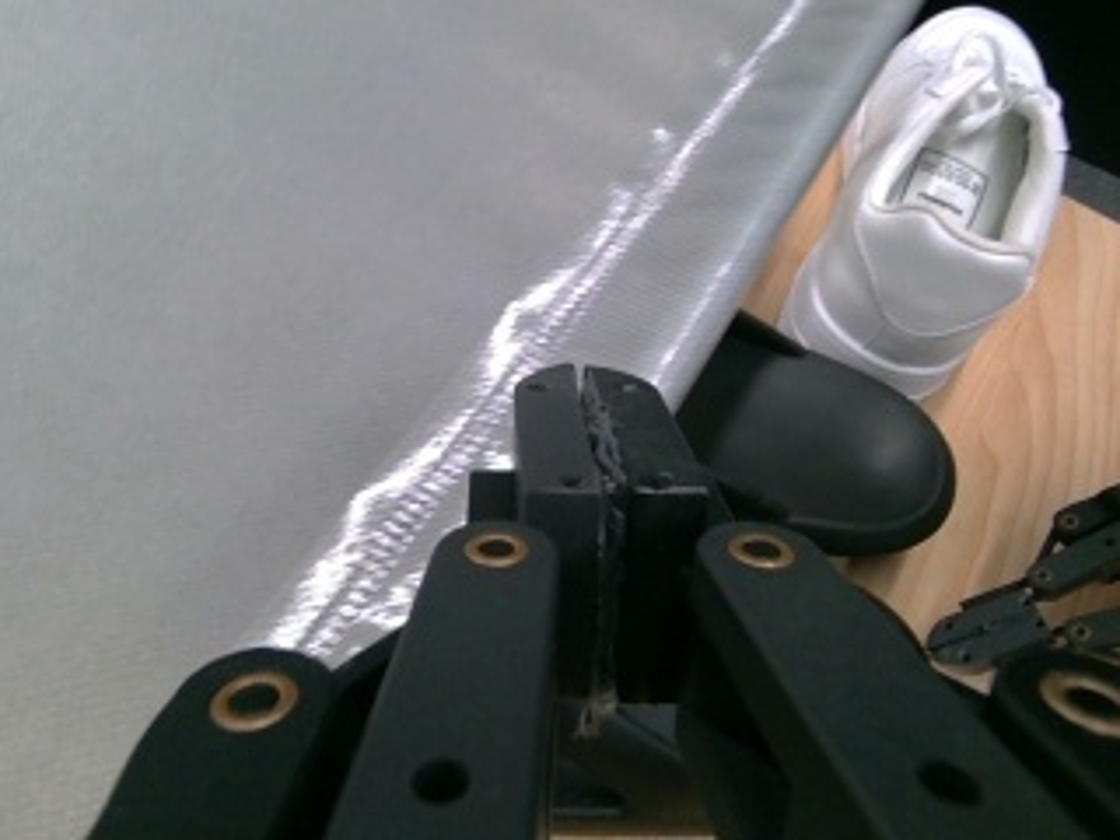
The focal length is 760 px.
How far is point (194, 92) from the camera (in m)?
0.155
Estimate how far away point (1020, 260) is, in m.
0.286
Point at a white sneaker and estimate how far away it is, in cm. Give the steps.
Pixel: (932, 211)
Edges: (849, 167), (1043, 237)
Size in pixels = √((1043 − 849)² + (237 − 167)²) = 206 px
Real size ≈ 8.4 cm
Distance from the camera = focal length × real size / size in pixels = 760 × 8.4 / 206 = 31.0 cm
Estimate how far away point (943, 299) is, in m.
0.299
